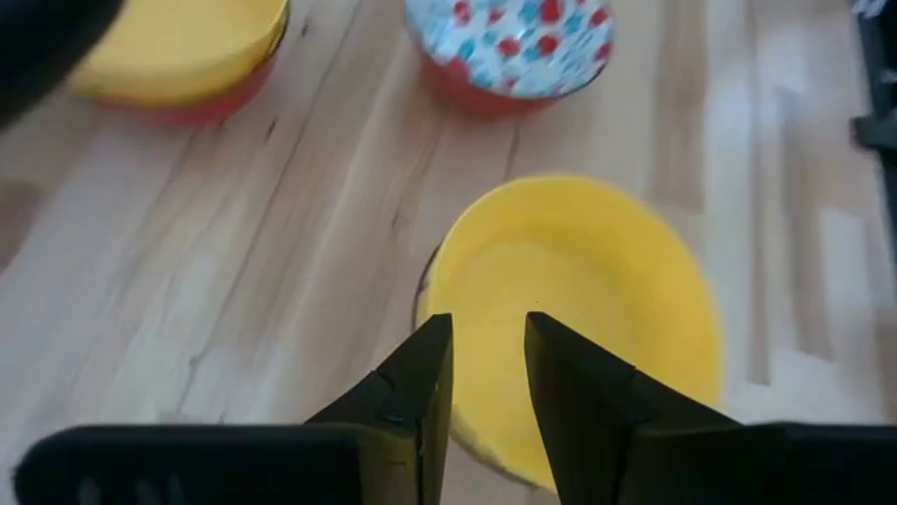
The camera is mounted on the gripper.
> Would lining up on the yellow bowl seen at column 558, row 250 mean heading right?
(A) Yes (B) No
A
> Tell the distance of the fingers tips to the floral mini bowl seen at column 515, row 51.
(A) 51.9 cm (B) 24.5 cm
B
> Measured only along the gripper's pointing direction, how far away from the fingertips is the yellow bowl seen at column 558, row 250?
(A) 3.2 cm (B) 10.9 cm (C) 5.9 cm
B
